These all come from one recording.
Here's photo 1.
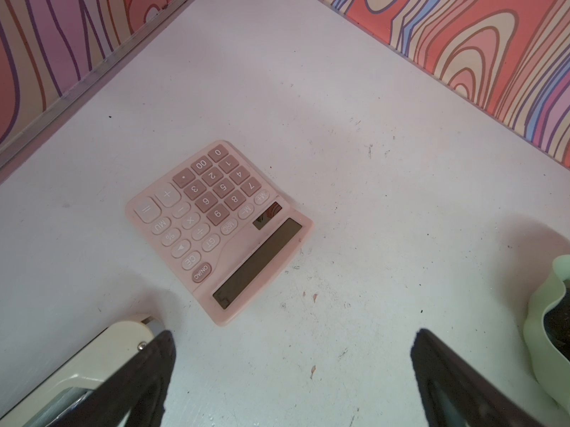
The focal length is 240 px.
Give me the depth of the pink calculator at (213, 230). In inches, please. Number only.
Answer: 9
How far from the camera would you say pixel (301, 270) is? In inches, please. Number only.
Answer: 10
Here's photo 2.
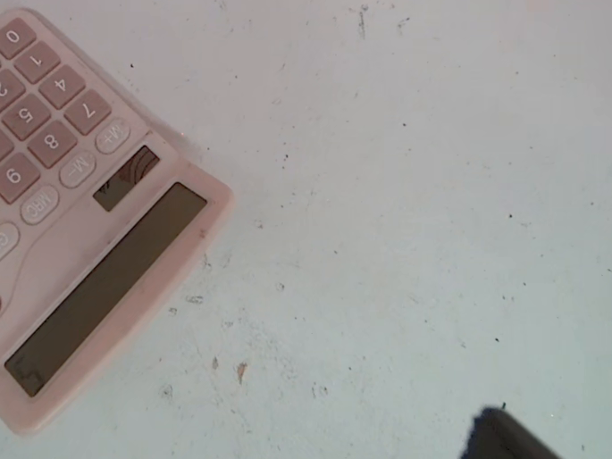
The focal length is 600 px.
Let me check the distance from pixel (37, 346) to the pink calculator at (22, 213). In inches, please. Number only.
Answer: 2
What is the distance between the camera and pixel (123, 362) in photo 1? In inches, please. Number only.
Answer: 7
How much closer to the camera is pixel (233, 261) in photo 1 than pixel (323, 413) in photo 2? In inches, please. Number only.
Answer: 3
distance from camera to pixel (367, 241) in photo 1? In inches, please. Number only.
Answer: 11
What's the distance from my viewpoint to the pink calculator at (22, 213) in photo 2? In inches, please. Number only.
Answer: 9
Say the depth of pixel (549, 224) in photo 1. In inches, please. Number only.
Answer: 15
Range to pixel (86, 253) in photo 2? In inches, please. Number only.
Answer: 9
